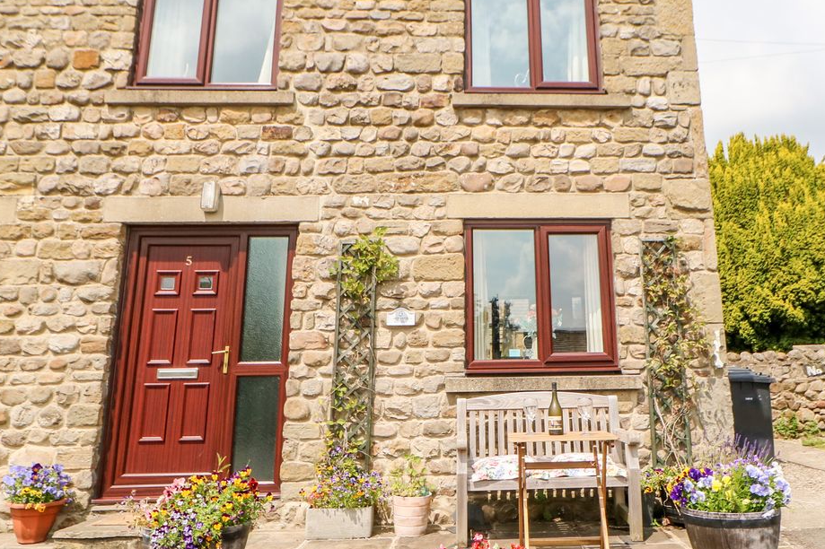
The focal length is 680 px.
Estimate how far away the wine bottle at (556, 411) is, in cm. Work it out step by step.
Edge pixels: (554, 381), (556, 434)
Physical span ≈ 36.1 cm
Apparent span = √((556 - 554)² + (434 - 381)²) = 53 px
Distance = focal length × physical span / apparent span = 680 × 36.1 / 53 = 463.2 cm
